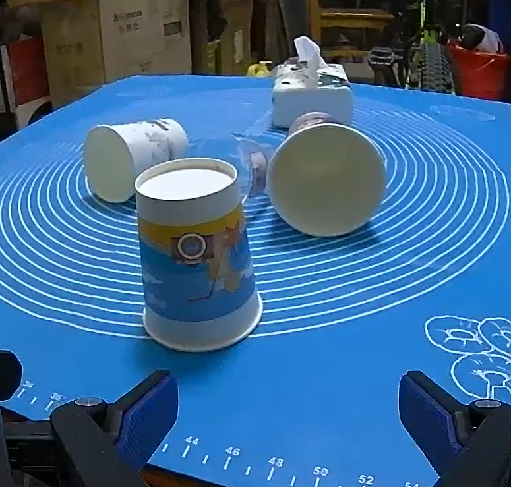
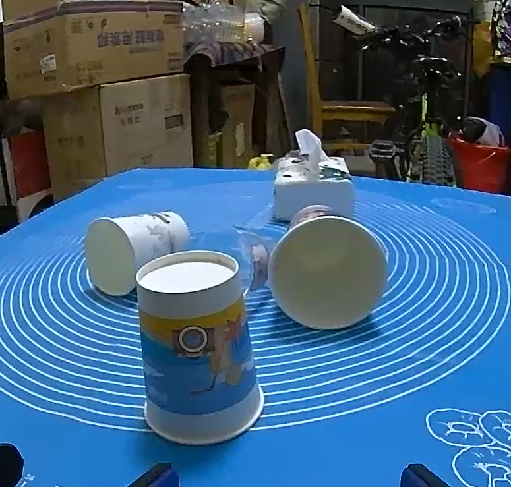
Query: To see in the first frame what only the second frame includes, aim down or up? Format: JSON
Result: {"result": "up"}
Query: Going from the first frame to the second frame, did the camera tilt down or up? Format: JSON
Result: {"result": "up"}
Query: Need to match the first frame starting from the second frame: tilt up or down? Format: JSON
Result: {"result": "down"}
